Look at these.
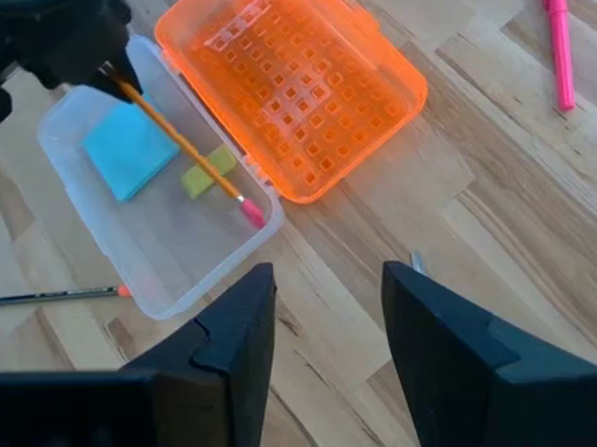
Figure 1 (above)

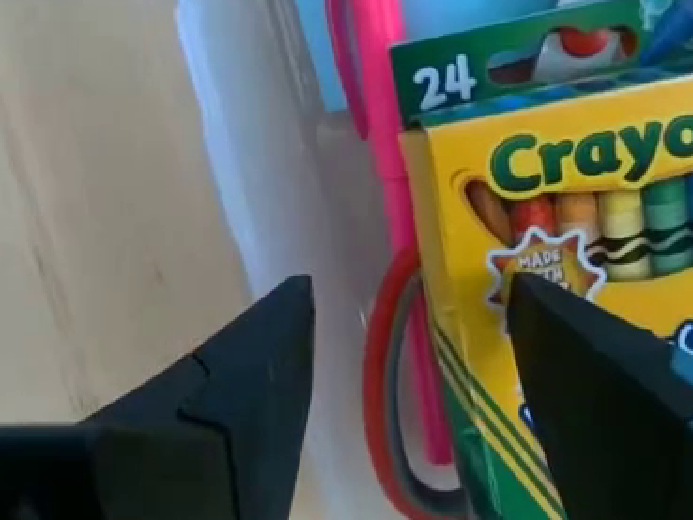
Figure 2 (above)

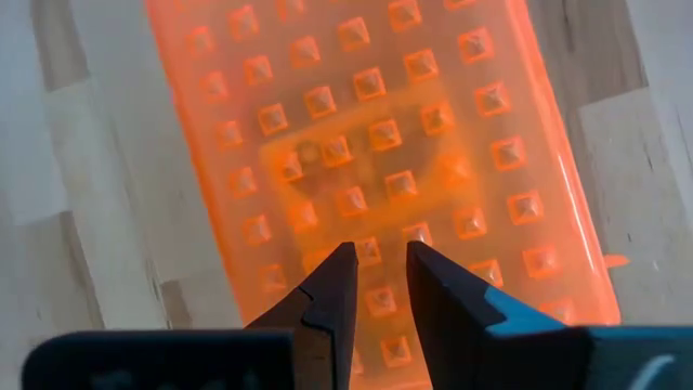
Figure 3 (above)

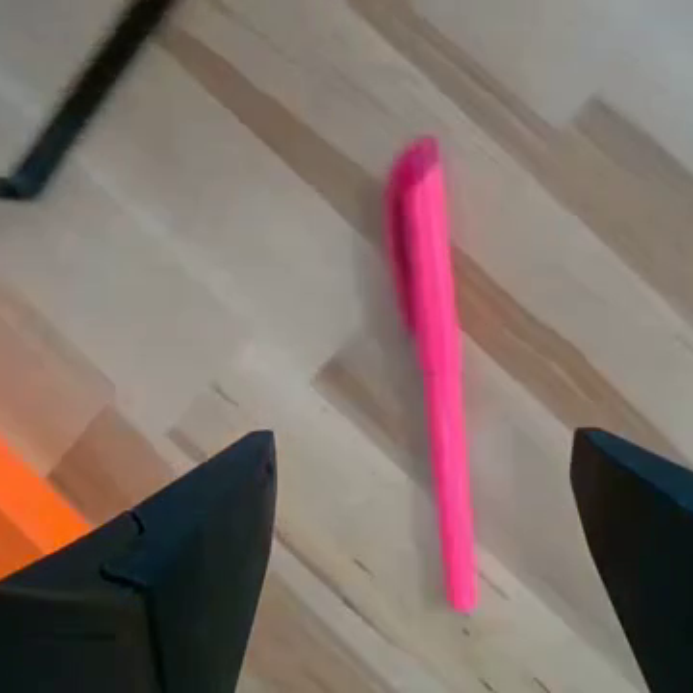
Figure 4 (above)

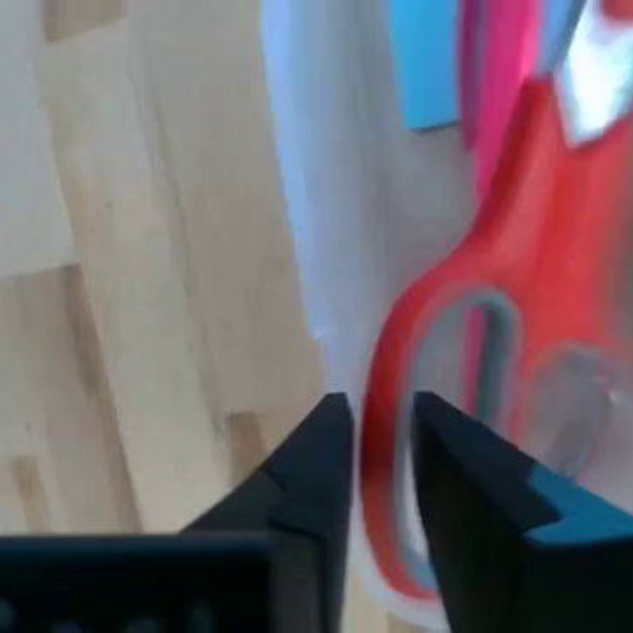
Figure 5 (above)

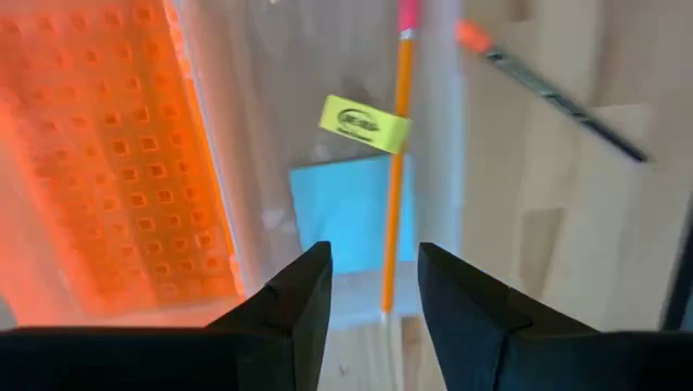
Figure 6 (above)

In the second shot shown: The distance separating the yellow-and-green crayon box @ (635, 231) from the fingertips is 3.9 centimeters.
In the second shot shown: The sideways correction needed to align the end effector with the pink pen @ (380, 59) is 0.7 centimeters to the left.
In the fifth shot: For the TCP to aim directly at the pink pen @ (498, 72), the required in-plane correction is 2.3 centimeters to the right and 6.2 centimeters up.
